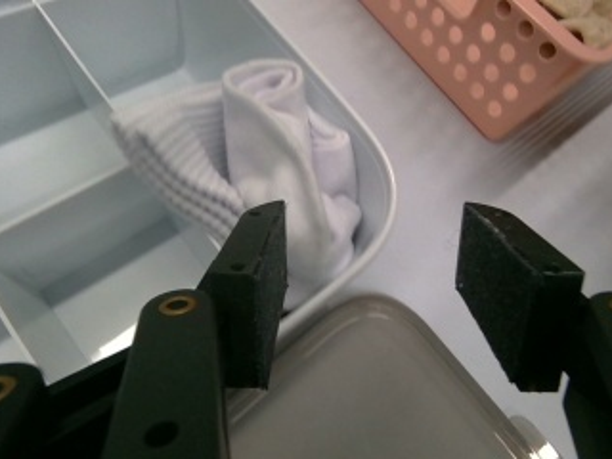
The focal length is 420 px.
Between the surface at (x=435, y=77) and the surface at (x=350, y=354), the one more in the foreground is the surface at (x=350, y=354).
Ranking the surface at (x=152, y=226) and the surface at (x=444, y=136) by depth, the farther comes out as the surface at (x=444, y=136).
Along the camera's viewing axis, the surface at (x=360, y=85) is 10.0 in out.
